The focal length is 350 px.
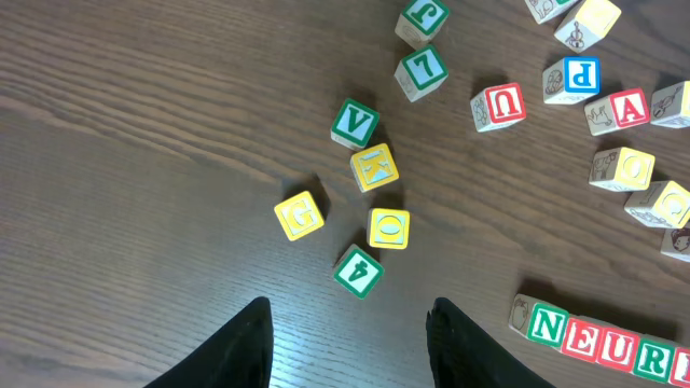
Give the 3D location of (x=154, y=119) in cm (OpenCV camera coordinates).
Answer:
(-16.5, -6.5, 29.9)

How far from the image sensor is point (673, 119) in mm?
299

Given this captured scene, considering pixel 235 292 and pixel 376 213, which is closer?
pixel 376 213

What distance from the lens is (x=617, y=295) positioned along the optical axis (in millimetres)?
308

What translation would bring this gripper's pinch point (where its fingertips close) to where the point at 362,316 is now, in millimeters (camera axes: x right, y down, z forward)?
(14, 70, 203)

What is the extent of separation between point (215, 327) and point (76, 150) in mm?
191

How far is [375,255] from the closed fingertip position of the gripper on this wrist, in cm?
20.8

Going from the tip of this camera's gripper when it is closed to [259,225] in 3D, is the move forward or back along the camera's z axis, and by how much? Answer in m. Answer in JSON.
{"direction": "forward", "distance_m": 0.203}

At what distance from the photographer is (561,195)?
310 mm

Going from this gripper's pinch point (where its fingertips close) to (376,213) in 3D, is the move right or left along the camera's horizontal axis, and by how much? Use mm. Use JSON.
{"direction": "right", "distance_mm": 24}

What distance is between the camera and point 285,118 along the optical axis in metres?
0.303

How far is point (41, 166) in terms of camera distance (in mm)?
293

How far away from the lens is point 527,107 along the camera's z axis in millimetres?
312

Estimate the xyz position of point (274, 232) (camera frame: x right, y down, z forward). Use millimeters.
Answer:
(-62, 32, 298)

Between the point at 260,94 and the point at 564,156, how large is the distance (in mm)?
275

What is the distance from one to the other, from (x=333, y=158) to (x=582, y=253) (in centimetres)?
23.6

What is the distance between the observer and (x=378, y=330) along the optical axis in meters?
0.298

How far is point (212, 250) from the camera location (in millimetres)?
295

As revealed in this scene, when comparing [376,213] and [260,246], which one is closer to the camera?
[376,213]

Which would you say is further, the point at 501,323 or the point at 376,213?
the point at 501,323

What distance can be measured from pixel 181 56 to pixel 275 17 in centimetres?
8.8

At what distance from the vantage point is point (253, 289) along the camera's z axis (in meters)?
0.295

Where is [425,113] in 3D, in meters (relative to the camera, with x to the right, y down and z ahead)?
(0.068, -0.071, 0.308)

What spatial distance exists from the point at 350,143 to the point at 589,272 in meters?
0.240

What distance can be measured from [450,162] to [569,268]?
0.466 ft
